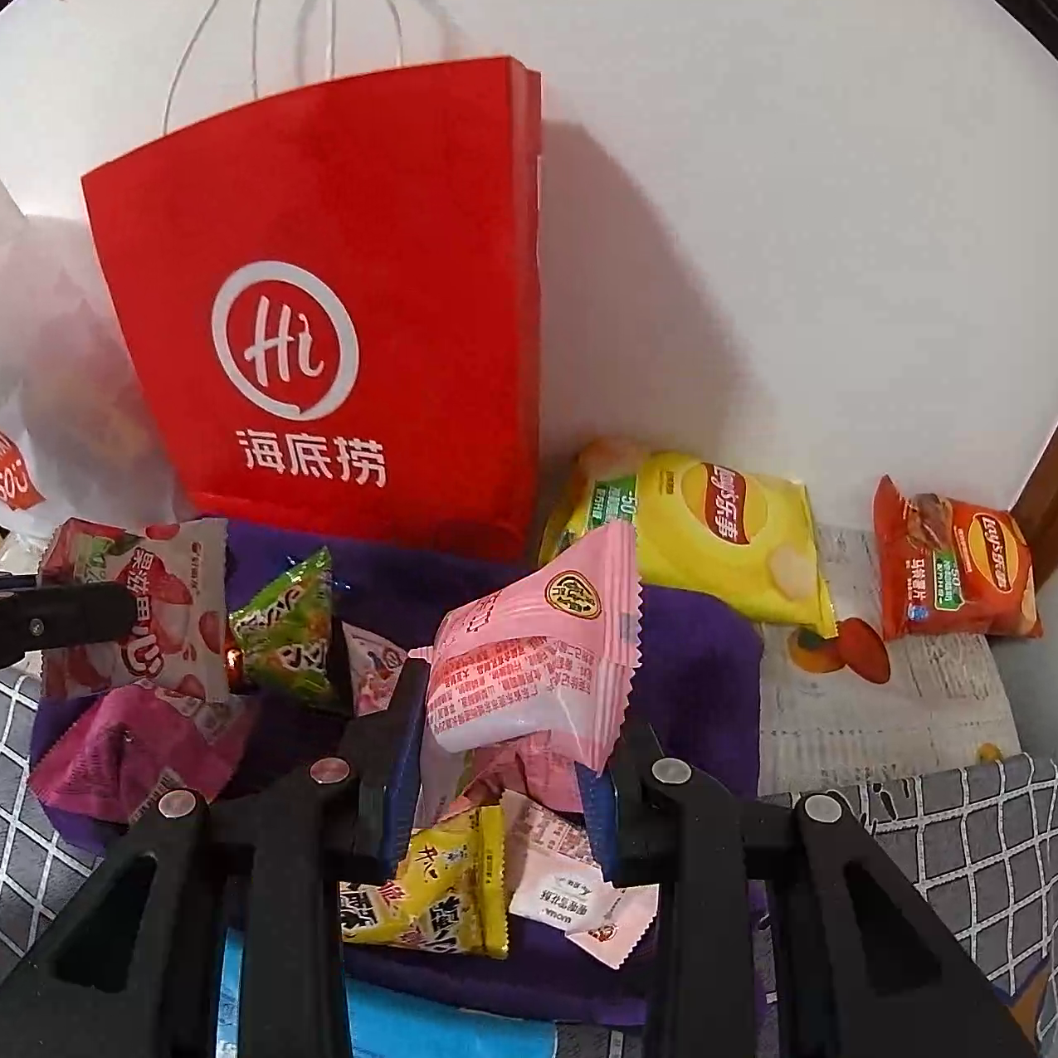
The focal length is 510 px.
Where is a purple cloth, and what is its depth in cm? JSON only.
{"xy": [695, 685], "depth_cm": 23.0}
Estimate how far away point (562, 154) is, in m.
0.214
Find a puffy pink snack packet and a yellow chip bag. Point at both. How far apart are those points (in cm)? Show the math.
Puffy pink snack packet: pixel (543, 655), depth ≈ 8.6 cm
Yellow chip bag: pixel (719, 531), depth ≈ 28.1 cm
Gap across the image ≈ 12.3 cm
Depth gap = 28.1 − 8.6 = 19.5 cm
Straight-line distance = √(gap across the image² + depth gap²) = √(12.3² + 19.5²) = 23.1 cm
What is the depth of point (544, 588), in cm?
9.5
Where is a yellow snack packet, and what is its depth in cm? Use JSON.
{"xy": [441, 902], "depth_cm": 14.4}
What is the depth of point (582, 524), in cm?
28.0
